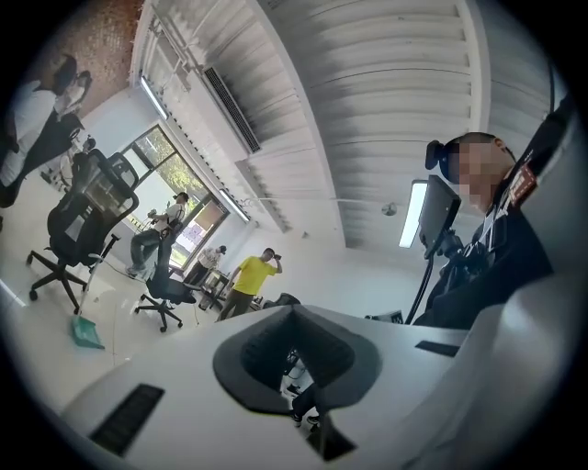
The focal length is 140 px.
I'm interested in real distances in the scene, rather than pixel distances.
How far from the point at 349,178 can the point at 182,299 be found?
13.008ft

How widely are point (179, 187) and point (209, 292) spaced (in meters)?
4.582

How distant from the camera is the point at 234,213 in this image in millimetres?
6675

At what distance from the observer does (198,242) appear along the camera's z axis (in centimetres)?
566.0

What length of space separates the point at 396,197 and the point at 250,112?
11.764ft

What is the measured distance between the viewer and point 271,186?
4.245 metres

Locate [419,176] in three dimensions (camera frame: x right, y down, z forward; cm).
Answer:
(218.2, -99.3, 190.3)

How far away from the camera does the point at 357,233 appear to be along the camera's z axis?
4.093 metres

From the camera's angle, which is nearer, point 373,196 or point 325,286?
point 373,196

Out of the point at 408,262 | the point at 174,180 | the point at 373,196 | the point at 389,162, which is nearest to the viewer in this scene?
the point at 389,162

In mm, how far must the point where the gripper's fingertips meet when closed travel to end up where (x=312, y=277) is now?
4606

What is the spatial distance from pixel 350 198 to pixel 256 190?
117.21 inches

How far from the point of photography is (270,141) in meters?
2.830

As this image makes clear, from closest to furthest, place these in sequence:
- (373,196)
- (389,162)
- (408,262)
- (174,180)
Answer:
(389,162) < (373,196) < (408,262) < (174,180)

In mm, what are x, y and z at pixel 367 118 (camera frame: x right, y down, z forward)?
(1095, -1757, 1650)

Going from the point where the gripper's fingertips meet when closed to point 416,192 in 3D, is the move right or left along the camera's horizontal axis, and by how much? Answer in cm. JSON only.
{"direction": "right", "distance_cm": 181.5}

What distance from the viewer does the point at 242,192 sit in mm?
5389

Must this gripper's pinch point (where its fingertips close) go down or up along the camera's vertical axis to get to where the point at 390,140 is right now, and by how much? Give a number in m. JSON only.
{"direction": "up", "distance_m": 1.525}

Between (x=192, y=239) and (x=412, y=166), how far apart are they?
25.353ft

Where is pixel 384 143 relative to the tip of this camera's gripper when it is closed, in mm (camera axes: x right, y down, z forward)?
(1428, -1514, 1721)

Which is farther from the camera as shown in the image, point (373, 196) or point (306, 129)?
point (373, 196)

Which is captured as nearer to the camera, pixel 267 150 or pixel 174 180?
pixel 267 150

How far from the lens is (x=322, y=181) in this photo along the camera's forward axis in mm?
3141

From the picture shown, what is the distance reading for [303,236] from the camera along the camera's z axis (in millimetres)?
5577

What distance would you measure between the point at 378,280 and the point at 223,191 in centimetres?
586.2

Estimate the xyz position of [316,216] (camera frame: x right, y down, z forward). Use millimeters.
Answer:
(622, -514, 4387)

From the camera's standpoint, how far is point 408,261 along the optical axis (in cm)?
361.6
